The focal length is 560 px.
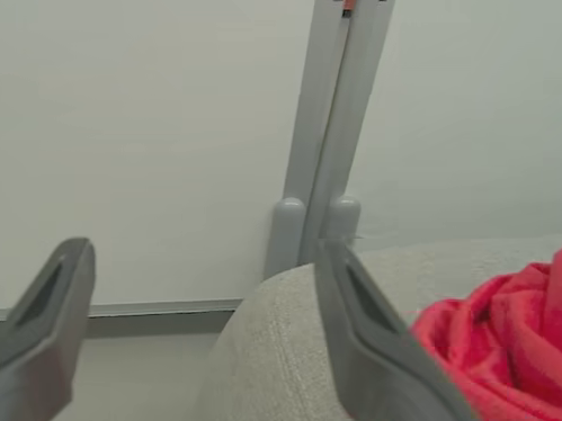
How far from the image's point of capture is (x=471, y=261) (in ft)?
1.249

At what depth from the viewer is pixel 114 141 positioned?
1.768ft

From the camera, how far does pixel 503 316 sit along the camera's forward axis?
24.6cm

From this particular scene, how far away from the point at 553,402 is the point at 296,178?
437 millimetres

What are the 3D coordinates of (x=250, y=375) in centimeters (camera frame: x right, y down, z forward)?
(-1.8, 9.9, 33.1)

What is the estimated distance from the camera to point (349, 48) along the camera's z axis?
0.564 meters

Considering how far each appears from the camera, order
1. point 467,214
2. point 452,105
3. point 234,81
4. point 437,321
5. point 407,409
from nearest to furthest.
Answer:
point 407,409 < point 437,321 < point 234,81 < point 452,105 < point 467,214

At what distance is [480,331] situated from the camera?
0.833 feet

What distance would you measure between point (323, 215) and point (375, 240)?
0.085 m

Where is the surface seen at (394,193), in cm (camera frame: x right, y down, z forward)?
(12.9, -2.0, 66.7)

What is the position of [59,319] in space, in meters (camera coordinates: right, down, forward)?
(-0.036, 0.018, 0.086)

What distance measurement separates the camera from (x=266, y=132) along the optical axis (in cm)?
58.2

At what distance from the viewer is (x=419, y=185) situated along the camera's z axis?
0.668m

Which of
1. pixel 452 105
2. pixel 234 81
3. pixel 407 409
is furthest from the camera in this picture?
pixel 452 105

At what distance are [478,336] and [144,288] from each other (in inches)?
18.50

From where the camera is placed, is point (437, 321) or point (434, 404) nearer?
point (434, 404)

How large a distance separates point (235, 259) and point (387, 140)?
8.60 inches

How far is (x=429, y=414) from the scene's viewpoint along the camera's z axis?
0.252 ft

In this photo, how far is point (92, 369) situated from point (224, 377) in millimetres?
355

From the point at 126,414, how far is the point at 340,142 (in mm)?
386

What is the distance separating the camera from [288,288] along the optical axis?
36.7 centimetres

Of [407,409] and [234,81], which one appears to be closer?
[407,409]
